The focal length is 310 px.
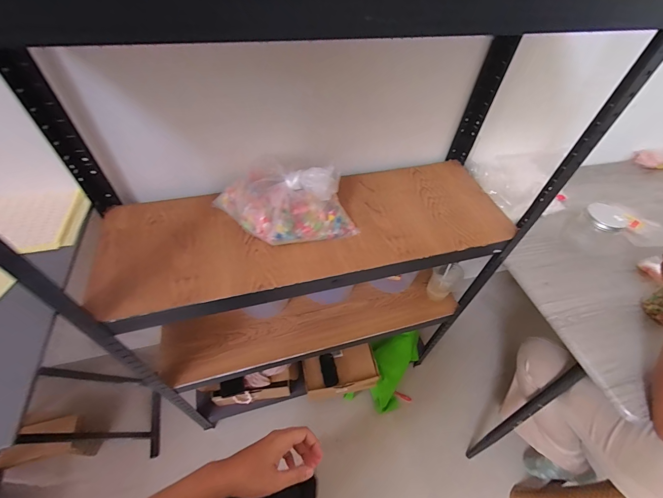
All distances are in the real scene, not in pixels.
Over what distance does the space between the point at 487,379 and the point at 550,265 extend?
2.956 ft

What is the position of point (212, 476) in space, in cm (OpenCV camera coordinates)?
(-13.5, 25.7, 34.9)

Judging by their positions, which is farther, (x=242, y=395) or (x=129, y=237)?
(x=242, y=395)

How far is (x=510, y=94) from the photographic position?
79.3cm

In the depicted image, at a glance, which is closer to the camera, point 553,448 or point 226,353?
point 226,353

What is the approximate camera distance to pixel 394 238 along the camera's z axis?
69.1cm

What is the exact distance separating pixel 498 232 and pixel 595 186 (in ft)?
2.129

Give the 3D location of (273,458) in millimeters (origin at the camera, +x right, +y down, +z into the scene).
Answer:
(-71, 255, 375)

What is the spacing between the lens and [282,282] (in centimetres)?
59.3

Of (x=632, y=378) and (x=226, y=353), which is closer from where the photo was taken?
(x=632, y=378)

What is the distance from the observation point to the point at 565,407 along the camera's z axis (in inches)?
32.42

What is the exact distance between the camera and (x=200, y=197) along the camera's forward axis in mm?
740

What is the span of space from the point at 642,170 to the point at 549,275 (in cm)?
79.8

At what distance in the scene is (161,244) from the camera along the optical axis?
645 mm

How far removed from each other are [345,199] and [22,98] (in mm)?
610

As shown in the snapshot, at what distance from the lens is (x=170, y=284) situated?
1.874ft

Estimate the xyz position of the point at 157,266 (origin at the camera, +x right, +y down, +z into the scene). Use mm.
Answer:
(-343, 34, 604)

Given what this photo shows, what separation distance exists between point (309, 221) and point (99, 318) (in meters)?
0.398

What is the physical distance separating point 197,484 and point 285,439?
105mm

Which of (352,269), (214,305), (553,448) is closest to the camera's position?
(214,305)

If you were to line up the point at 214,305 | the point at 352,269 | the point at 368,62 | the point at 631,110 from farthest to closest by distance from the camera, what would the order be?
the point at 631,110, the point at 368,62, the point at 352,269, the point at 214,305

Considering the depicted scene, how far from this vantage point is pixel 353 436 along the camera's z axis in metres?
1.366

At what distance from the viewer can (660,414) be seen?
536 millimetres
